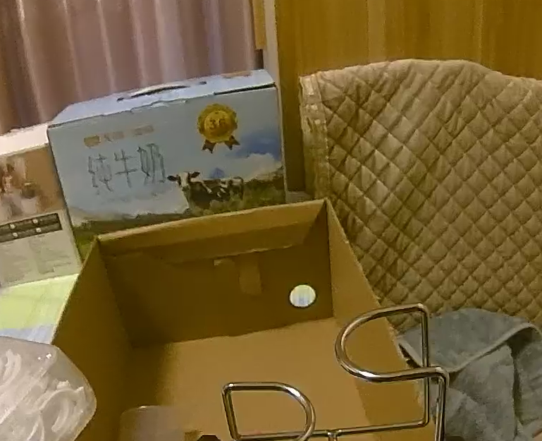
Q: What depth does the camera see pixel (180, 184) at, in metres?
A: around 0.637 m
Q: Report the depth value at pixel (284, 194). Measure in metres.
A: around 0.664 m
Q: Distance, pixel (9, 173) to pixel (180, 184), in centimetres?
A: around 22.0 cm
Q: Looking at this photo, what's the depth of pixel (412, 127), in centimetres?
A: around 72.7 cm
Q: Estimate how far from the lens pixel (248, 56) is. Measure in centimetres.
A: around 151.3 cm
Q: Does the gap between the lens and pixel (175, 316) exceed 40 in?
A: no
